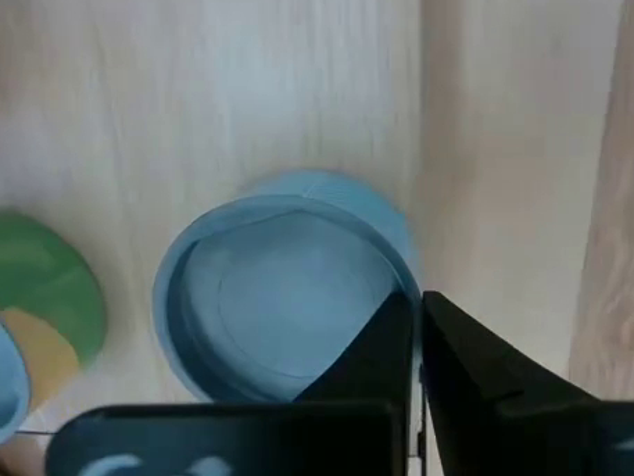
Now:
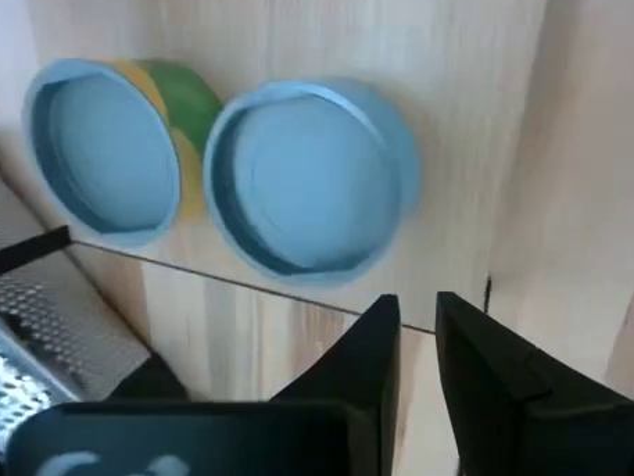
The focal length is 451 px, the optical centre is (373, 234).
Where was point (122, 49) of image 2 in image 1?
out of view
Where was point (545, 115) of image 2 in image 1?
[446, 192]
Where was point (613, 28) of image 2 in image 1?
[495, 98]
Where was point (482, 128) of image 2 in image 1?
hidden
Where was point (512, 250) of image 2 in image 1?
hidden
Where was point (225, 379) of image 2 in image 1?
out of view
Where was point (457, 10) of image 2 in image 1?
[324, 117]
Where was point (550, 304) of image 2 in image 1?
hidden
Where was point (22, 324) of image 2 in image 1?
out of view
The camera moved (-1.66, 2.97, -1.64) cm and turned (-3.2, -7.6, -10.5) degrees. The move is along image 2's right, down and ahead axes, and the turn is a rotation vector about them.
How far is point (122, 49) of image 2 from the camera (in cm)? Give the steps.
In image 1: out of view, so can't triangulate
Estimated depth ≈ 17.5 cm
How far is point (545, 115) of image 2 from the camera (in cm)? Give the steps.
In image 1: (446, 192)
Lens distortion: small
Without the rotation = (446, 192) rotated by (3.2, 7.6, 10.5) degrees = (519, 185)
Disparity in y = 185 − 115 = 70 px
Pixels from centre = 185 − 234 = -49 px
Depth = (focal length × move down − pixels from centre × move ahead) / disparity = (451 × 2.97 − (-49) × (-1.64)) / 70 = (1339.47 − 80.36) / 70 = 1259.11 / 70 = 18.0 cm
